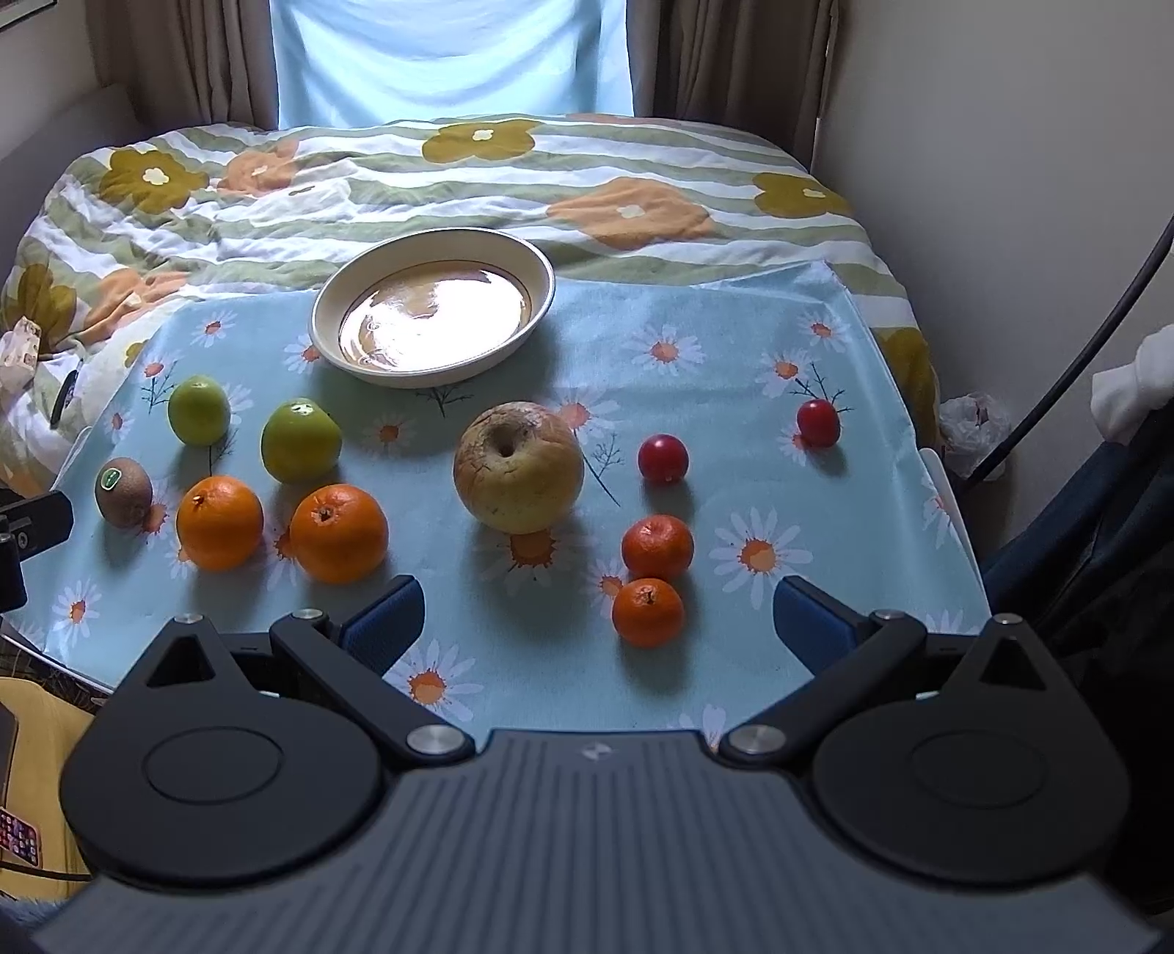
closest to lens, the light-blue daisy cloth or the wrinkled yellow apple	The wrinkled yellow apple.
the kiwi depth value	28 cm.
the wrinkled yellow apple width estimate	7 cm.
